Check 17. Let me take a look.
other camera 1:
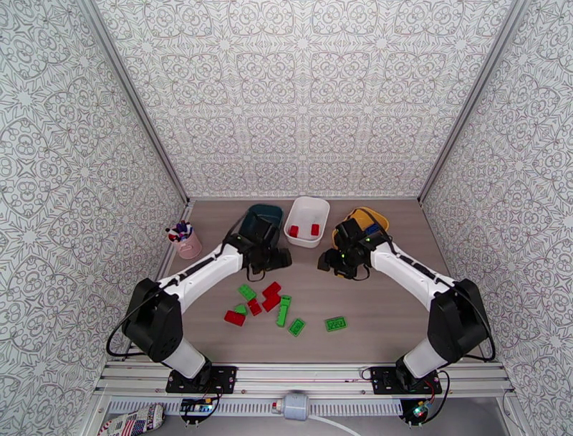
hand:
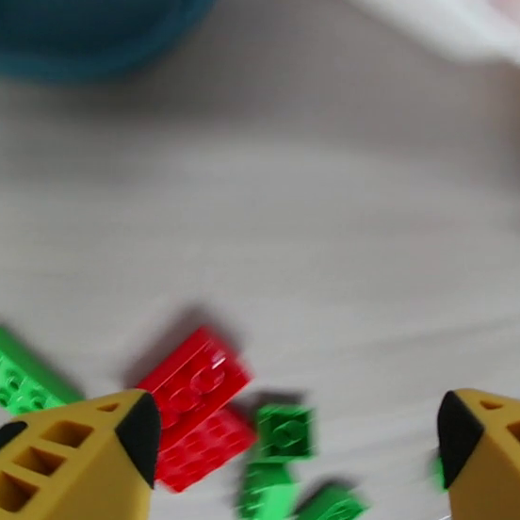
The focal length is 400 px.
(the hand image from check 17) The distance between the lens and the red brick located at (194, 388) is 17.2 cm.
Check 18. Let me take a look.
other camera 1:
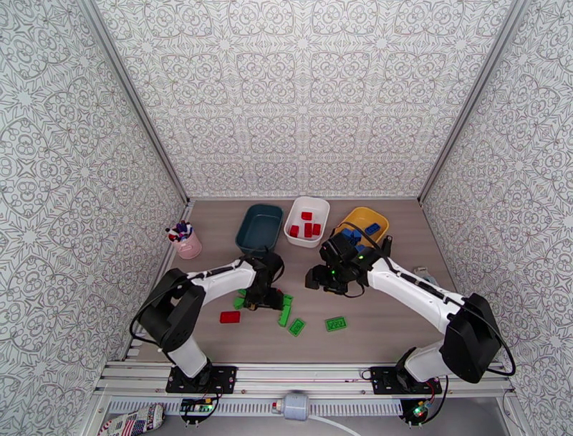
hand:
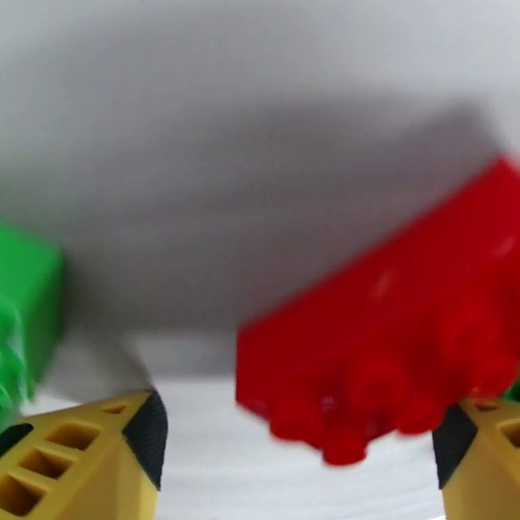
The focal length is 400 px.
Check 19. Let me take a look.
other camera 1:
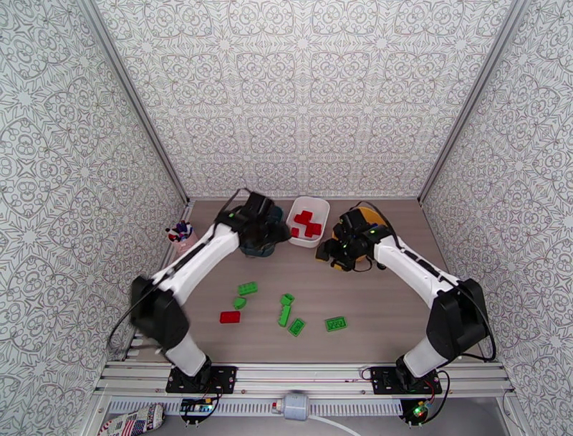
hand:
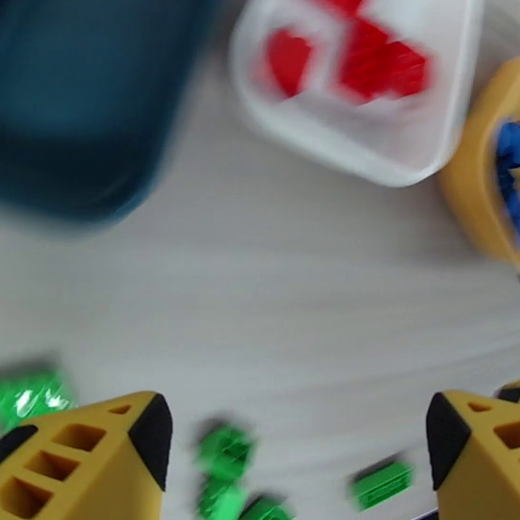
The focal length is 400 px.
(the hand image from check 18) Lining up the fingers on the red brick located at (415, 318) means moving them 1.6 cm right and 4.9 cm up.
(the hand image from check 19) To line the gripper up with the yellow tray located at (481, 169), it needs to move 15.4 cm right.
